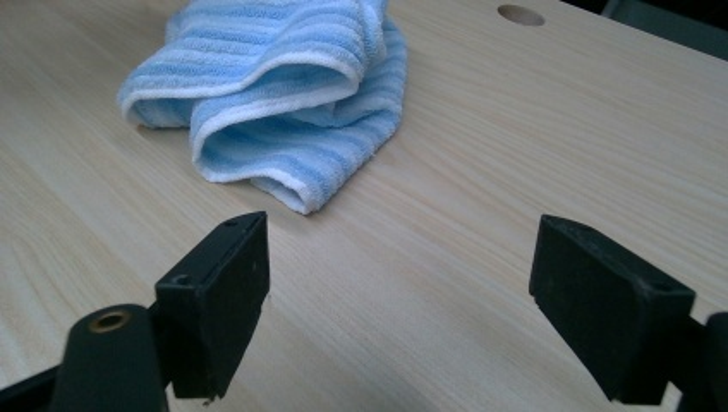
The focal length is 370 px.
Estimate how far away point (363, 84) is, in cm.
23.3
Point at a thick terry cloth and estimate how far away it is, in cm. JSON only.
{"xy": [273, 72], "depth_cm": 18.4}
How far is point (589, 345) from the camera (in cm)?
7.7
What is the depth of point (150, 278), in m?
0.154
